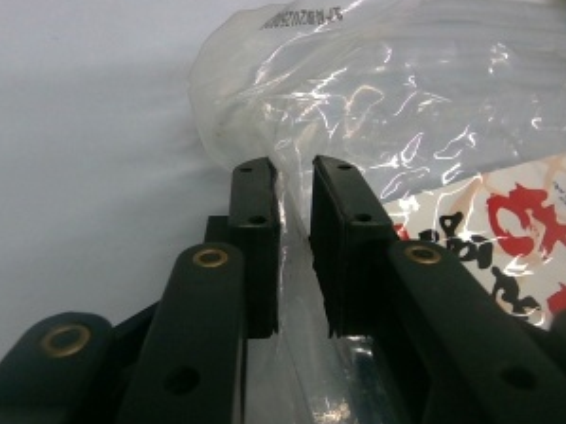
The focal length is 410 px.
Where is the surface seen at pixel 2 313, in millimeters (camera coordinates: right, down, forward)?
(-56, 20, 80)

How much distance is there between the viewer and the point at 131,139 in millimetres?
100

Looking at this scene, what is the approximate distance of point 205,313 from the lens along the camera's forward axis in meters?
0.062

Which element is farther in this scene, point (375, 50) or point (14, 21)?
point (375, 50)

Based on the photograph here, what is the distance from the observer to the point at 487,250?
0.125 m

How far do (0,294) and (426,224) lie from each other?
109 millimetres

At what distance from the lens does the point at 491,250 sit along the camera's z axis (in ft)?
0.412

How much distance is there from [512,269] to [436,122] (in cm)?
5.4

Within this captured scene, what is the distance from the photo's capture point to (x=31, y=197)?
88 millimetres

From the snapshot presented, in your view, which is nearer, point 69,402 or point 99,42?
point 69,402

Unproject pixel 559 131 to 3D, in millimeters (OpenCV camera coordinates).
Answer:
(108, -32, 165)

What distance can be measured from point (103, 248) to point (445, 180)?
0.338 ft

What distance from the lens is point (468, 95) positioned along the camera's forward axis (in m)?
0.156

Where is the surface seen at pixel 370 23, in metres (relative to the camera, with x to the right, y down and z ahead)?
(0.030, -0.066, 0.145)

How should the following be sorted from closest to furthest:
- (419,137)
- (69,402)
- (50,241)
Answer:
(69,402) → (50,241) → (419,137)

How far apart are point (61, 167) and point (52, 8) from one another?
0.144 ft

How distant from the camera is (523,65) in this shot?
0.170 meters

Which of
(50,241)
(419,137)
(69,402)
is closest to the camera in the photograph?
(69,402)

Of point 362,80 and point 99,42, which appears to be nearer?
point 99,42

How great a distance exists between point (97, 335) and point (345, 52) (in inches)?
4.62

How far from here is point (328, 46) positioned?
134 mm

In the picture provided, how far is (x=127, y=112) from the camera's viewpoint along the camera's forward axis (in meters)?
0.102

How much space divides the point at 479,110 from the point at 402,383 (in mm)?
117
